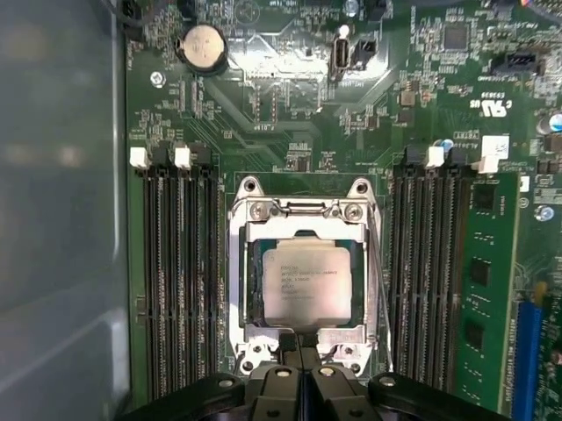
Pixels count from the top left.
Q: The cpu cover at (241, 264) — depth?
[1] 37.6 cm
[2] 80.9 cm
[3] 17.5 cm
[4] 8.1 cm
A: [3]
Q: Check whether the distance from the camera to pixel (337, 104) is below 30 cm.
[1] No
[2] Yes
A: [2]
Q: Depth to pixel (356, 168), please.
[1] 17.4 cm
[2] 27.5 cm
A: [1]
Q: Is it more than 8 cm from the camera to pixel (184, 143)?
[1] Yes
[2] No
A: [1]
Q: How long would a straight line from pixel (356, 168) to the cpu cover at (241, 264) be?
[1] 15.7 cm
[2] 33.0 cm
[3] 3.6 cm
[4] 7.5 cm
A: [4]
